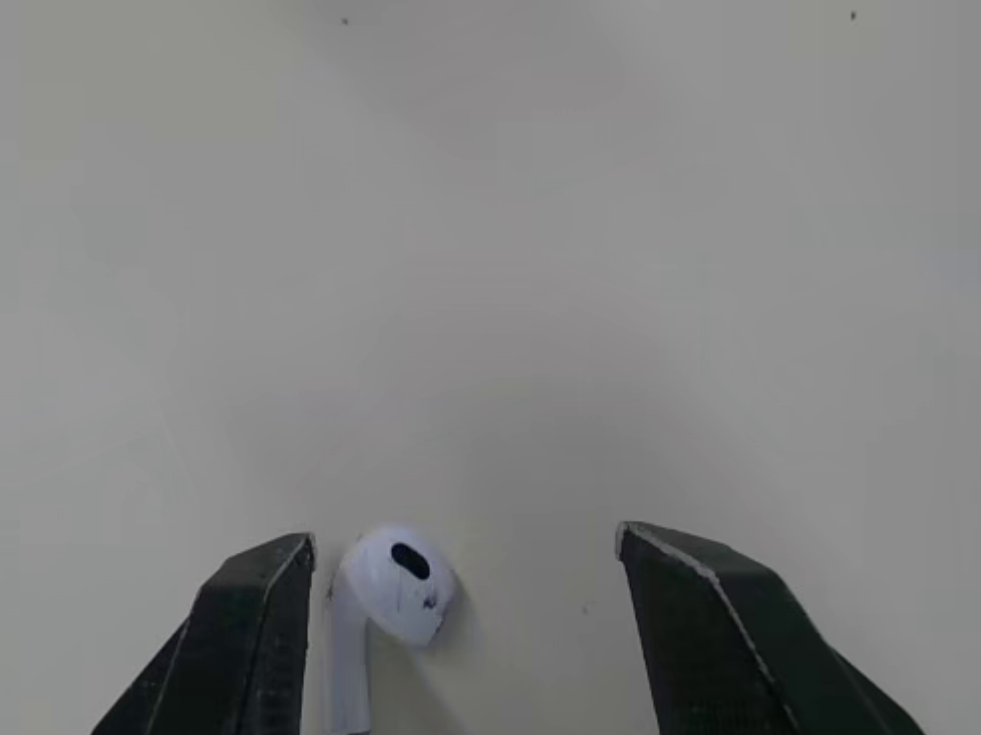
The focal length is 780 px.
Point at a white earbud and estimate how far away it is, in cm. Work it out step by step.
Position in the image: (392, 584)
Endpoints: (326, 693), (425, 541)
Size in pixels = √((425 − 326)² + (693 − 541)²) = 181 px
Physical size ≈ 2.5 cm
Distance = focal length × physical size ÷ size in pixels = 780 × 2.5 ÷ 181 = 10.8 cm
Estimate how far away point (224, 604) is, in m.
0.076
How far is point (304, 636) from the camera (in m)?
0.098
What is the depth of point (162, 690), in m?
0.067
